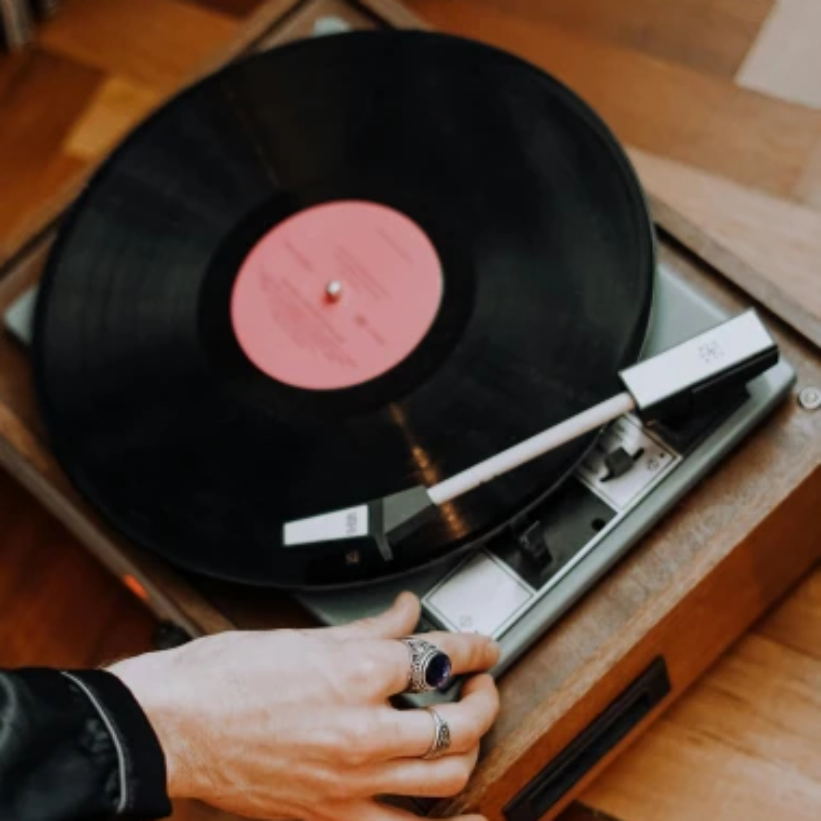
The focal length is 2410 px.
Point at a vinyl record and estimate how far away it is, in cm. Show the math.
Position in the image: (338, 297)
Edge pixels: (48, 431), (627, 163)
Size in pixels = √((627 - 48)² + (431 - 163)²) = 638 px
Real size ≈ 29.7 cm
Distance = focal length × real size / size in pixels = 2410 × 29.7 / 638 = 112.2 cm
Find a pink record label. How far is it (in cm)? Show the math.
Position in the image: (335, 294)
Edge pixels: (238, 342), (433, 249)
Size in pixels = √((433 - 238)² + (342 - 249)²) = 216 px
Real size ≈ 10.1 cm
Distance = focal length × real size / size in pixels = 2410 × 10.1 / 216 = 112.7 cm
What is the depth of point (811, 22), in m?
1.303
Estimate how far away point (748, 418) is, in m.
1.060
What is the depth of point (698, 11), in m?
1.329
